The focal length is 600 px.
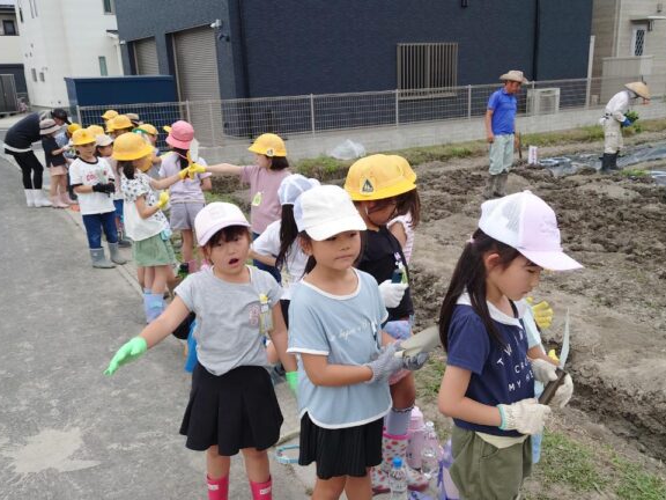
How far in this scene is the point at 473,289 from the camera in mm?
2068

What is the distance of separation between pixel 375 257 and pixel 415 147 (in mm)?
12259

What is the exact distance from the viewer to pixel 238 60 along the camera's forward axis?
43.2 ft

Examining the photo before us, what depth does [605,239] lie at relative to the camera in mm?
7365

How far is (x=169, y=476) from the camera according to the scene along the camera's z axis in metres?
3.33

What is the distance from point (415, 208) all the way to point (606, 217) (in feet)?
20.5

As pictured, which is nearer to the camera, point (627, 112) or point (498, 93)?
point (498, 93)

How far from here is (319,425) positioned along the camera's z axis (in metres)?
2.40

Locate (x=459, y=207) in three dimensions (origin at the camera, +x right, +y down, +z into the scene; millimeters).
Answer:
(1972, -657, 9310)

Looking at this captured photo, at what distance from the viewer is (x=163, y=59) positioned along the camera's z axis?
16.9m

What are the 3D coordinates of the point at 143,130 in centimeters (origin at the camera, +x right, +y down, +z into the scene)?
(-233, -148, 743)

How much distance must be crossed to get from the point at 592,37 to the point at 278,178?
65.7ft

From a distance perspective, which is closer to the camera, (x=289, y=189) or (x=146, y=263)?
(x=289, y=189)

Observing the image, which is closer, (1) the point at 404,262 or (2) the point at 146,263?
(1) the point at 404,262

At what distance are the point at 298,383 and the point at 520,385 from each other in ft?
2.97

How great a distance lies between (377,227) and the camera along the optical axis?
9.56 ft

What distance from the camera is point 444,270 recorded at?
6.51 m

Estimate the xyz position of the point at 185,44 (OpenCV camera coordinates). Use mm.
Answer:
(-3926, -5470, 16039)

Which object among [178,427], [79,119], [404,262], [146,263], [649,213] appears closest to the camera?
[404,262]

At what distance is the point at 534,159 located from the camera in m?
11.8

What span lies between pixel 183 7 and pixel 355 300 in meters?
14.8

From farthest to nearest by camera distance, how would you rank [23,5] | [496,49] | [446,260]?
[23,5], [496,49], [446,260]

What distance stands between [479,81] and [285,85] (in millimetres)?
6186
